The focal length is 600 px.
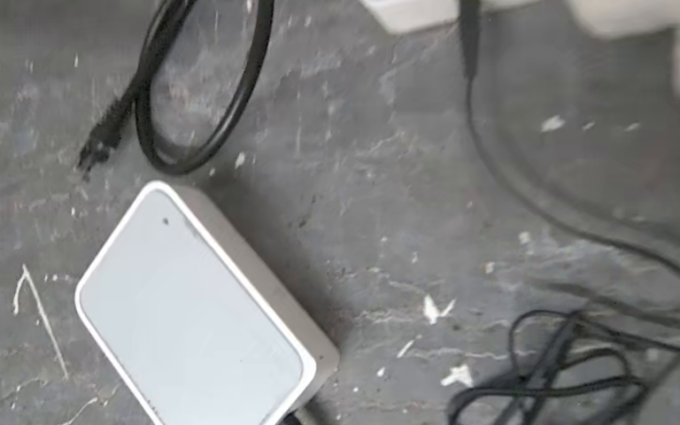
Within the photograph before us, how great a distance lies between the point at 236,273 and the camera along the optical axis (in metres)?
0.239

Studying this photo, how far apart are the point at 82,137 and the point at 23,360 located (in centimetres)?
11.7

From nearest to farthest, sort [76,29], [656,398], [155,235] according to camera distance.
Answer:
[656,398]
[155,235]
[76,29]

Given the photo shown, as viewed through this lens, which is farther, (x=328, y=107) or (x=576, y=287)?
(x=328, y=107)

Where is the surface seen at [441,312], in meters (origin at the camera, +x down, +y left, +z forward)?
(0.035, -0.038, 0.217)

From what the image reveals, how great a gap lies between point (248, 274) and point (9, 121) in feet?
0.711

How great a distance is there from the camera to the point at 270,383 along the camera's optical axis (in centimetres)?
22.4

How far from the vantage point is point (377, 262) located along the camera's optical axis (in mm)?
233

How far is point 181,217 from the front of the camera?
0.846 feet

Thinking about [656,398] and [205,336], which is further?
[205,336]

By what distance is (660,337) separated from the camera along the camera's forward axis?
0.589ft

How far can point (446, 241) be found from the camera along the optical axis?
0.722ft

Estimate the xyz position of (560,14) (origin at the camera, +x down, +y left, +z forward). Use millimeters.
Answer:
(-66, -80, 211)

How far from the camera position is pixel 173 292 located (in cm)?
25.4

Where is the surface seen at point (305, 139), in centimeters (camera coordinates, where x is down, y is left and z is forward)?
(-2.9, 1.4, 25.9)

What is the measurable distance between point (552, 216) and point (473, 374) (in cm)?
5.9

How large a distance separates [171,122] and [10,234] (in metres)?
0.127

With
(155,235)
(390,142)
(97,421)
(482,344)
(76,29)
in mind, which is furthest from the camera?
(76,29)

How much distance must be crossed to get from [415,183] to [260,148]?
78mm

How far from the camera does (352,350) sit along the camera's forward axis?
0.233 m

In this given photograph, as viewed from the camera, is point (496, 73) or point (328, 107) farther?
point (328, 107)

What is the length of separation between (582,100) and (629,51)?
2.1 centimetres

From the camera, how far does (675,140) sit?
18.6cm
